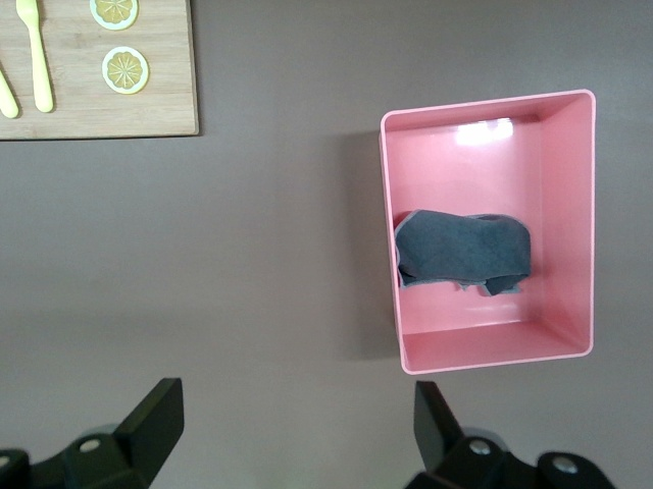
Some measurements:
Q1. Distance from the bin at (572, 132) to the board at (101, 111)? Give it in inches. Answer in JSON.
A1. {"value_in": 23.9}

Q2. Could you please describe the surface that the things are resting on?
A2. They are resting on a smooth, plain grey surface.

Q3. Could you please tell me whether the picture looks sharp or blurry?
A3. It looks fairly sharp.

Q4. Is the board at (101, 111) less than 50 in from the camera? Answer in JSON.
A4. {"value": true}

Q5. Estimate the camera's range to point (196, 132). Give it in inches. Answer in JSON.
A5. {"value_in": 21.0}

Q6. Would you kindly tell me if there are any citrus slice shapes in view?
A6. Yes, there are.

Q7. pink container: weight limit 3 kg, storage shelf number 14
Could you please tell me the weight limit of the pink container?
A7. 3 kg

